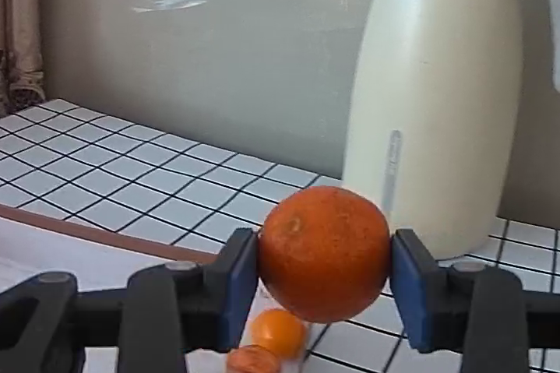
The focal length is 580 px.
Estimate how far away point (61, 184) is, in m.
0.507
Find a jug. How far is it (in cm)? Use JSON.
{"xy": [436, 93], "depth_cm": 41.1}
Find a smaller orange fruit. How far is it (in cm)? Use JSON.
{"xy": [276, 329], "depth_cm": 31.9}
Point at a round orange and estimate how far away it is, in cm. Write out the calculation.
Position in the image: (323, 244)
Opposite edges: (324, 186), (324, 322)
Size in pixels = 322 - 186 = 136 px
Actual size ≈ 3.5 cm
Depth = focal length · actual size / size in pixels = 580 · 3.5 / 136 = 14.9 cm
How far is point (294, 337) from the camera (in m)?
0.317
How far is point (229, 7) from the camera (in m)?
0.630
